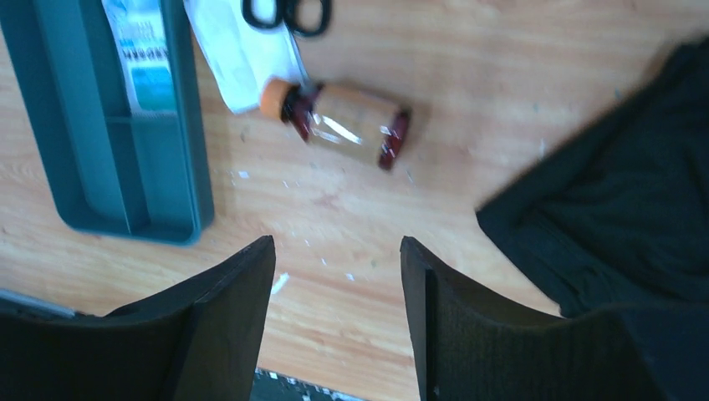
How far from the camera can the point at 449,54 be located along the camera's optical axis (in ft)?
0.77

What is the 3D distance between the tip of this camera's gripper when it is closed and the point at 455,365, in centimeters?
8.2

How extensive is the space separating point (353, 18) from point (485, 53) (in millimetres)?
90

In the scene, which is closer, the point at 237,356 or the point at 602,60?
the point at 237,356

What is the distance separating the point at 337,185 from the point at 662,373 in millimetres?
259

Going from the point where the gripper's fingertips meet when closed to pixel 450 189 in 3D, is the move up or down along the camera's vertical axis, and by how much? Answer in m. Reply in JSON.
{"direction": "up", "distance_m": 0.026}

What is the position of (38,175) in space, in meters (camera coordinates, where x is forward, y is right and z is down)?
(0.364, -0.320, -0.023)

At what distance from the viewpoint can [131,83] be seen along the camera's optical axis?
0.30 m

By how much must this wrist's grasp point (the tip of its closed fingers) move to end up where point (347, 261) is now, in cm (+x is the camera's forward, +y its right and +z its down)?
(15.7, 0.3, 3.4)

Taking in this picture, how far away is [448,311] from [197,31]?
27.4 cm

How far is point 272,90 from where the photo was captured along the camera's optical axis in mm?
236

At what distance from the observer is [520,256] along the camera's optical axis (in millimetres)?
249

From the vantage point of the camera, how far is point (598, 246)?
221mm

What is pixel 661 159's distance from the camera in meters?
0.20

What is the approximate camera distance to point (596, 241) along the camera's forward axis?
222mm

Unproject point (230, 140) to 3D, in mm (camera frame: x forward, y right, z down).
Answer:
(295, -99, -48)

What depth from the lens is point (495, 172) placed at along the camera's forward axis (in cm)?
25.2

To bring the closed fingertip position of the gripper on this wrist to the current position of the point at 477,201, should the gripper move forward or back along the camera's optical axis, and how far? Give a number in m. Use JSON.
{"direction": "forward", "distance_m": 0.113}

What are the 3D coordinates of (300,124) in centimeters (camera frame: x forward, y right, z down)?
(23.4, -3.3, -4.8)

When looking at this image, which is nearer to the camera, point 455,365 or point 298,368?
point 455,365

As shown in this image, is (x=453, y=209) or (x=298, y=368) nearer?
(x=453, y=209)

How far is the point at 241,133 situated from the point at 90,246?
0.763 feet

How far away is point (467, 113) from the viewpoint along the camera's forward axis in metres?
0.24

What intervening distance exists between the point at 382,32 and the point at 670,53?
16.9 cm

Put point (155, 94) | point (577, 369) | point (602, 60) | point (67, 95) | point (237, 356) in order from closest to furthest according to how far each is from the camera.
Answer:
1. point (577, 369)
2. point (237, 356)
3. point (602, 60)
4. point (155, 94)
5. point (67, 95)

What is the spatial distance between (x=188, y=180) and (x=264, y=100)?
0.328 ft

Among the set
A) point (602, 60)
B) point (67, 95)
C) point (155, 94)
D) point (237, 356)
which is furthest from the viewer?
point (67, 95)
